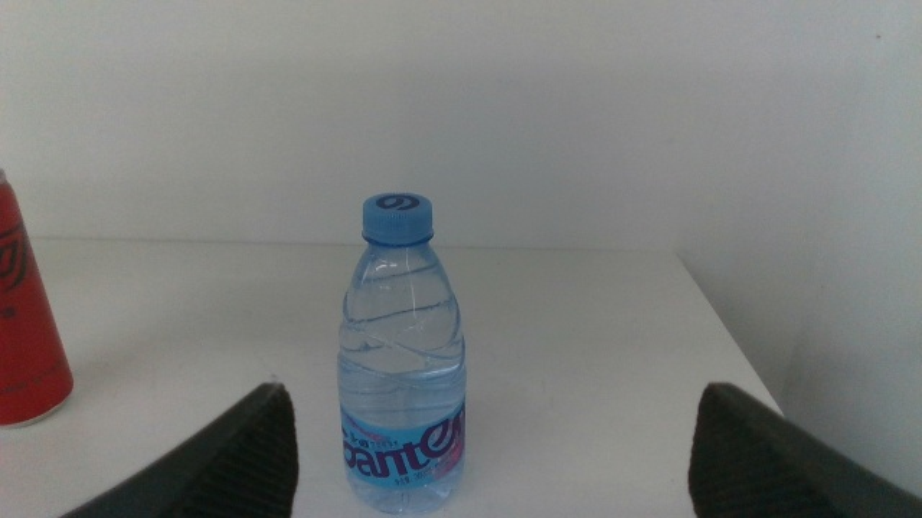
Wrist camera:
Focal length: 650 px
| the bottle at pixel 401,338 left-right relation to gripper | left |
| left or right from the fingertips to the slim red can | left |
| the slim red can forward distance from tips along the approach axis (centimetres) | 25.0 |
